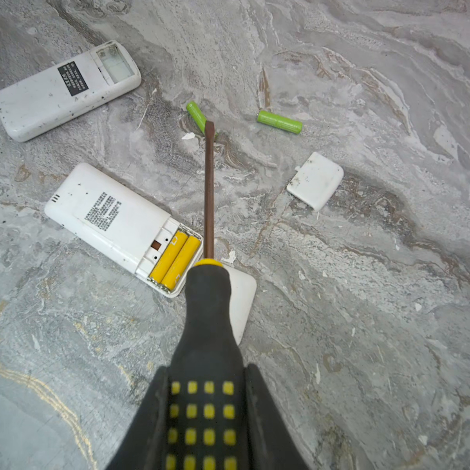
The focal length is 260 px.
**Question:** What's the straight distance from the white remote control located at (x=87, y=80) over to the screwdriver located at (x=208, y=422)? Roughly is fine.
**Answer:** ~28 centimeters

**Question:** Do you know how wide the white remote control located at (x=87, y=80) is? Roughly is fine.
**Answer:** ~5 centimeters

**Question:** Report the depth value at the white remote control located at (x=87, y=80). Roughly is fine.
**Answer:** ~25 centimeters

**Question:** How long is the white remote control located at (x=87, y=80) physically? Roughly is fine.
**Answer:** ~13 centimeters

